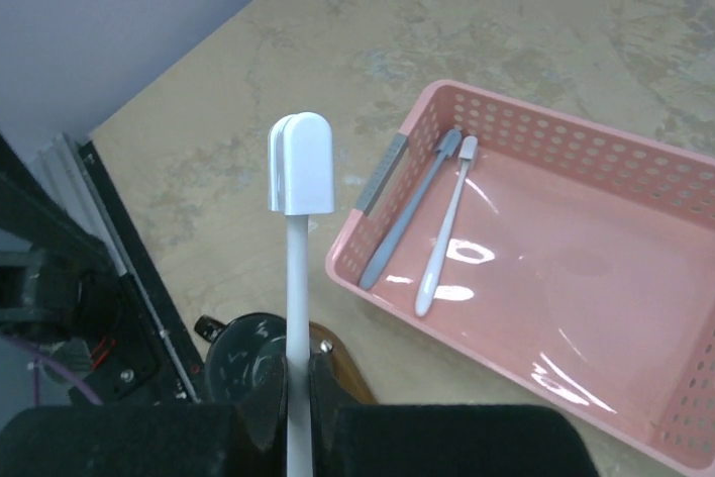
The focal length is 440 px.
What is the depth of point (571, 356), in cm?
37.2
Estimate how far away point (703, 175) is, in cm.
32.2
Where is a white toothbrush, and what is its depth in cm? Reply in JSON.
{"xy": [471, 141], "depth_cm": 43.1}
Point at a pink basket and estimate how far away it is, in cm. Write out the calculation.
Position in the image: (581, 302)
Edge pixels: (518, 382), (649, 140)
Apparent size = √((649 − 518)² + (382 − 140)²) = 275 px
True size ≈ 21.8 cm
Distance = focal length × true size ÷ apparent size = 440 × 21.8 ÷ 275 = 34.9 cm
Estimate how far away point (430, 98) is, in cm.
39.3
